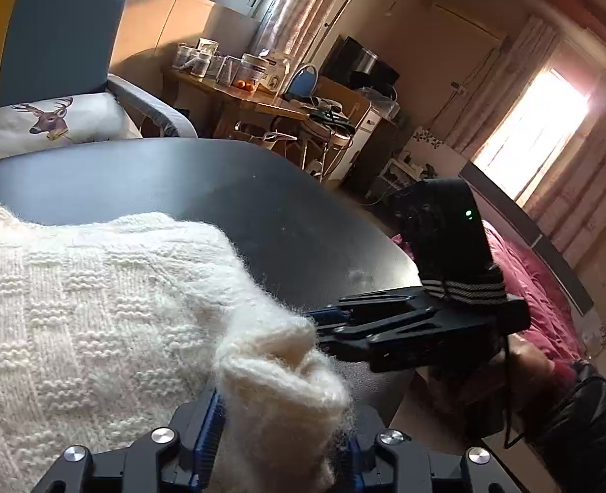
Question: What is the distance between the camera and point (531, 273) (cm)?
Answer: approximately 179.6cm

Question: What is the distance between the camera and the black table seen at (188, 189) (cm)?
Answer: approximately 39.3cm

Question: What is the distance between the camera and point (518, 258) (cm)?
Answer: approximately 181.6cm

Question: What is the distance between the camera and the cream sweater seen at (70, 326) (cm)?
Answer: approximately 9.3cm

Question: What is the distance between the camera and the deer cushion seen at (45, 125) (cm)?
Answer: approximately 47.6cm

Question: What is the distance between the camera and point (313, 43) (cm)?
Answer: approximately 148.3cm

